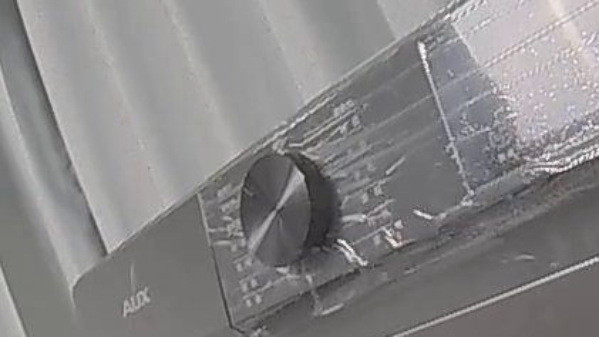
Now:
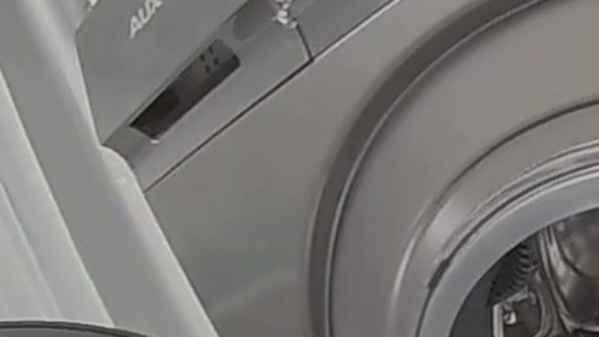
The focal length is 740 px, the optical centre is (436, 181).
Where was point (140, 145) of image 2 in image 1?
out of view
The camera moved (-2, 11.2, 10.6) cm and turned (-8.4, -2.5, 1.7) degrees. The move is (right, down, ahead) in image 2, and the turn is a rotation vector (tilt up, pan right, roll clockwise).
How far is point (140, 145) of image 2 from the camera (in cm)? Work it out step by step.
Same point in image 1: out of view, so can't triangulate
Depth by eye ≈ 45.2 cm
